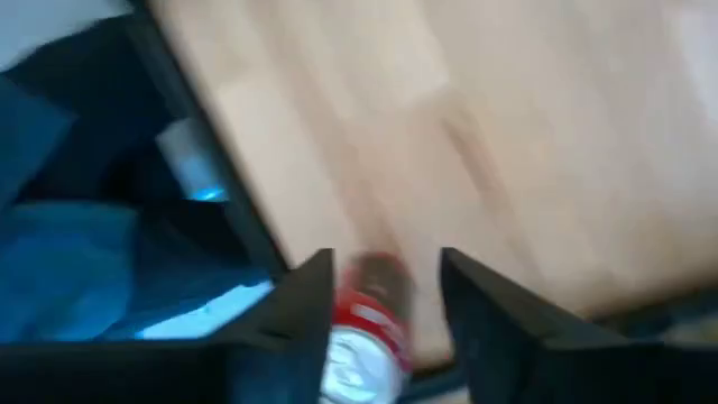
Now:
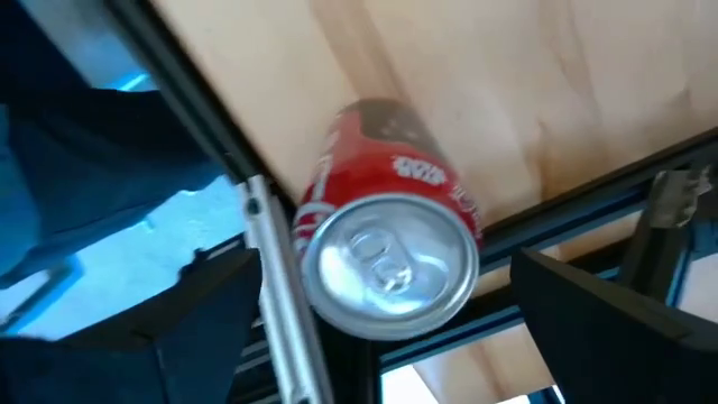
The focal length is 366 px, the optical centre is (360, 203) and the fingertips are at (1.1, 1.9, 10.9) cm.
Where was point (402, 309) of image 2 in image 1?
[361, 399]
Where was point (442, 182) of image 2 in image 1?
[389, 326]
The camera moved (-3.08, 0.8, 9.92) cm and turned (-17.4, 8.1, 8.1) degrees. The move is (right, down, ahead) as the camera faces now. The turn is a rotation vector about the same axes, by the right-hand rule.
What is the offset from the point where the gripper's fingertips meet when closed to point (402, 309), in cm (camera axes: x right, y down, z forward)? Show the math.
Same point in image 1: (361, 399)
Lens distortion: small
Corrected for the turn = (361, 399) rotated by (17.4, -8.1, -8.1) degrees = (329, 275)
Shift in x = 329 - 402 = -73 px
Pixels from centre = 329 - 360 = -31 px
Depth = (focal length × move right - pixels from centre × move ahead) / shift = (366 × (-3.08) - (-31) × 9.92) / (-73) = (-1127.28 - (-307.52)) / (-73) = -819.76 / (-73) = 11.2 cm
Right of the camera = (x - centre x) × depth / focal length = (402 - 360) × 11.2 / 366 = 1.3 cm
Down from the camera = (y - centre y) × depth / focal length = (309 - 203) × 11.2 / 366 = 3.2 cm
From the fingertips = (right, down, depth) - fingertips = (1.3, 3.2, 11.2) - (1.1, 1.9, 10.9) = (0.2, 1.3, 0.3) cm
If I closed now, would that point be between the fingertips? maybe
